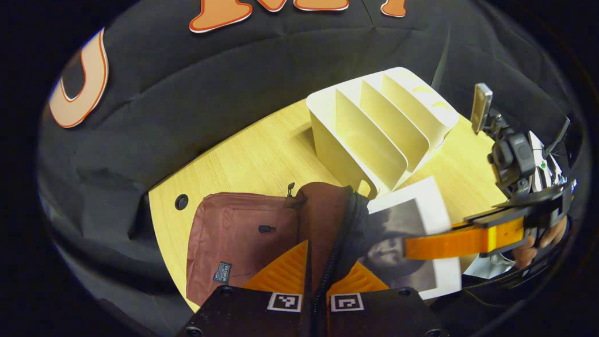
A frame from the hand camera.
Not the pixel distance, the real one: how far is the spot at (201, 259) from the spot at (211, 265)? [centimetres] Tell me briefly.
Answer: I get 2.6 cm.
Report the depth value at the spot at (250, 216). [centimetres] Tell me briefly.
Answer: 35.5 cm, roughly.
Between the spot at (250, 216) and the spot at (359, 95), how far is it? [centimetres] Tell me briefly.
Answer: Roughly 40.0 cm.
